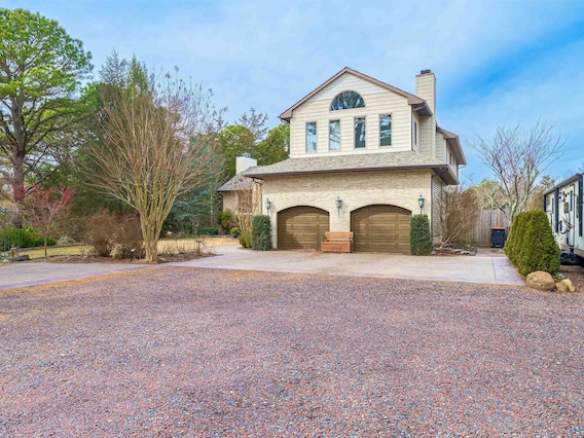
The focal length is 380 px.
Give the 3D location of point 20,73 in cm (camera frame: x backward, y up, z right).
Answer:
(-2271, 849, -1583)

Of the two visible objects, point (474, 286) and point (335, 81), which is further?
point (335, 81)

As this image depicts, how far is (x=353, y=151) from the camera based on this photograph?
1710cm

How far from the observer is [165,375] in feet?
11.8

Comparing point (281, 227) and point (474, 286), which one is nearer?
point (474, 286)

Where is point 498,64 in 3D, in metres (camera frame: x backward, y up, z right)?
(-18.94, 7.89, 10.51)

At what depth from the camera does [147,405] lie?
301 centimetres

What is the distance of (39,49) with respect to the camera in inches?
907

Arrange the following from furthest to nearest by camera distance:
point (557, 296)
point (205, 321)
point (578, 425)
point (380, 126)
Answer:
point (380, 126), point (557, 296), point (205, 321), point (578, 425)

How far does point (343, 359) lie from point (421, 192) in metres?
11.9

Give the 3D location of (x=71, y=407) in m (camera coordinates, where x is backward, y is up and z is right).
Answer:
(-3.01, -1.46, -1.71)

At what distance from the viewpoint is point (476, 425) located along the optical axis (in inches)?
103

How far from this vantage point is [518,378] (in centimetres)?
338

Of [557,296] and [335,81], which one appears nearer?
[557,296]

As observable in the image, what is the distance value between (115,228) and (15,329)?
8.92 metres

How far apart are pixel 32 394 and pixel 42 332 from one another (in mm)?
2105

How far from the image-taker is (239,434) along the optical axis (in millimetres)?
2577

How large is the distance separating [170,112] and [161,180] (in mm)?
2469

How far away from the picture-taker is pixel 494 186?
85.2 ft

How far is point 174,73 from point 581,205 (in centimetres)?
1300

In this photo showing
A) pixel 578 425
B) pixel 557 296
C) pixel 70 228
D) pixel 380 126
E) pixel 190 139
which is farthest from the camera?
pixel 70 228

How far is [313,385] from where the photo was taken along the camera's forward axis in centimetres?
332

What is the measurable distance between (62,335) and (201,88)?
11187 mm
